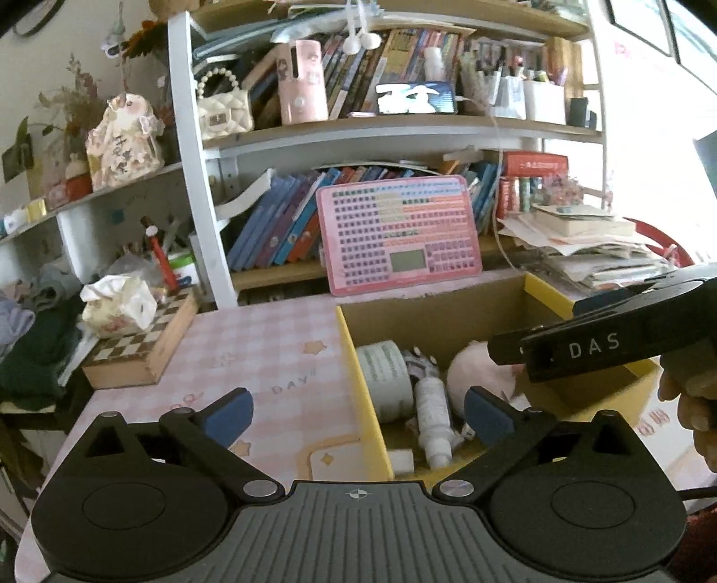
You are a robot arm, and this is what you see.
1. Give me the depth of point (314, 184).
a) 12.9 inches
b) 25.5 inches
b) 25.5 inches
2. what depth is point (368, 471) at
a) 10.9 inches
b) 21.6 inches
a) 10.9 inches
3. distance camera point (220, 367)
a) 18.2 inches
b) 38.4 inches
a) 18.2 inches
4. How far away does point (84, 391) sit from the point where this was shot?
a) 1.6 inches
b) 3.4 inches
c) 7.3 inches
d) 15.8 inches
d) 15.8 inches
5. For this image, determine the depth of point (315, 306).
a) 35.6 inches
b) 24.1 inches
b) 24.1 inches
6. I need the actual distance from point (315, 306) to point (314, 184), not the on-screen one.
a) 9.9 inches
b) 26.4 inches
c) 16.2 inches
a) 9.9 inches
